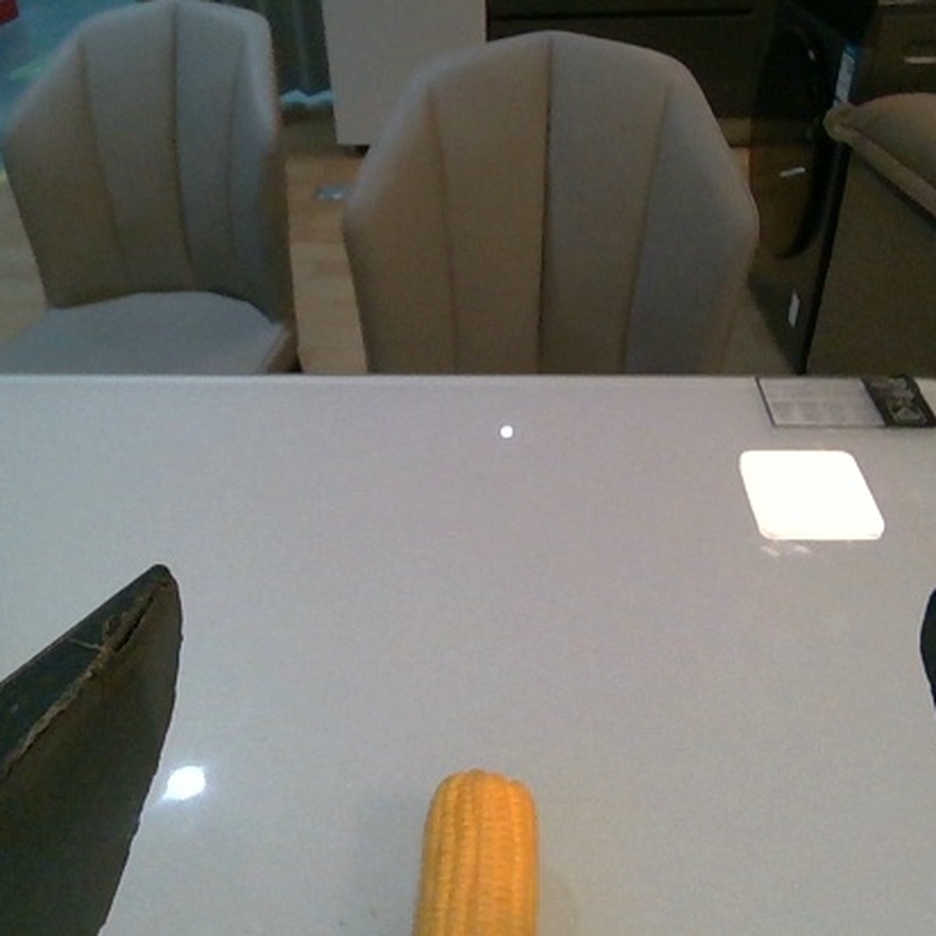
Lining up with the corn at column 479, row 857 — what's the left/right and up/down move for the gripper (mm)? 7 to the left and 280 down
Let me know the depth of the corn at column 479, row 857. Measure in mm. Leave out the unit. 373
